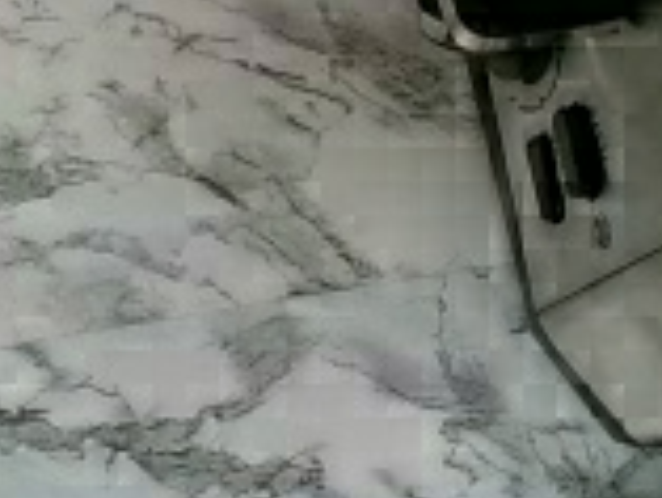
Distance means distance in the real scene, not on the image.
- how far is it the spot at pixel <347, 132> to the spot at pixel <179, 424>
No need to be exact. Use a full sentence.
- The vector from the spot at pixel <347, 132> to the spot at pixel <179, 424> has a length of 7 centimetres.
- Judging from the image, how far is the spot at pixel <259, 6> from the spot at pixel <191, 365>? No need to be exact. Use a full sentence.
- The vector from the spot at pixel <259, 6> to the spot at pixel <191, 365> has a length of 8 centimetres.
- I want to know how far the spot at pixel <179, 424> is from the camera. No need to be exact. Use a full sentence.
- The scene depth at the spot at pixel <179, 424> is 26 centimetres.
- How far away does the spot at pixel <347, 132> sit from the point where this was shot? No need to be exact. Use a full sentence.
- In camera coordinates, the spot at pixel <347, 132> has a depth of 28 centimetres.
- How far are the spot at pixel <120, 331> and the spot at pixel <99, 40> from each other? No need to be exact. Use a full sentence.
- The estimated distance from the spot at pixel <99, 40> to the spot at pixel <120, 331> is 6 centimetres.
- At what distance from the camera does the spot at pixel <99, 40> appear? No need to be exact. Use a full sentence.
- In camera coordinates, the spot at pixel <99, 40> has a depth of 27 centimetres.
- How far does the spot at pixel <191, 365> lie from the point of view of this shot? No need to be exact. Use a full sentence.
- Relative to the camera, the spot at pixel <191, 365> sits at a depth of 26 centimetres.
